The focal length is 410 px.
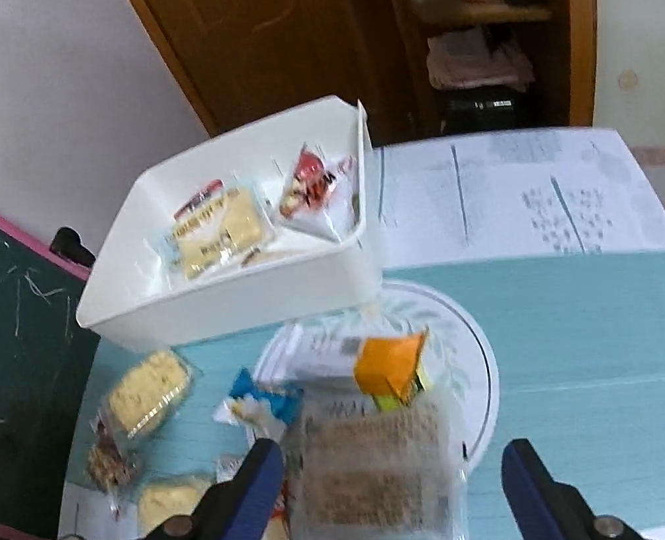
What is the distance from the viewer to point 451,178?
411 millimetres

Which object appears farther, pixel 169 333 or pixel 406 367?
pixel 169 333

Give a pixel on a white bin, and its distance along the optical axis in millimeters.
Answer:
(232,307), 336 millimeters

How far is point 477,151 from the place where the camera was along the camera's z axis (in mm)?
427

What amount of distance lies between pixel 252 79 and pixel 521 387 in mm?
1504

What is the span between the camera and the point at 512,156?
1.325 ft

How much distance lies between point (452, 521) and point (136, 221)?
1.577 ft

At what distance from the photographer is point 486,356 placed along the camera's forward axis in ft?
0.906

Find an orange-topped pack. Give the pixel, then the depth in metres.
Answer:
[391, 370], 0.258 metres

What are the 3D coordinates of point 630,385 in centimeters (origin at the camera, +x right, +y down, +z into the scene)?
(20.7, 7.4, 21.9)

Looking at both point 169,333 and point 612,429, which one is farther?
point 169,333

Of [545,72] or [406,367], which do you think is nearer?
[406,367]

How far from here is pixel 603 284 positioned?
0.275 metres

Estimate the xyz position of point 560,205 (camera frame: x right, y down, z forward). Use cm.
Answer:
(21.3, -6.9, 34.0)

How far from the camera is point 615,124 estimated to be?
71.9cm

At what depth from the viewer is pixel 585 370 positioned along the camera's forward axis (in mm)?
239

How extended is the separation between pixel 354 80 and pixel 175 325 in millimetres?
1304

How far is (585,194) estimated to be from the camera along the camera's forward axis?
1.109 feet

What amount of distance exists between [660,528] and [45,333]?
84.6cm
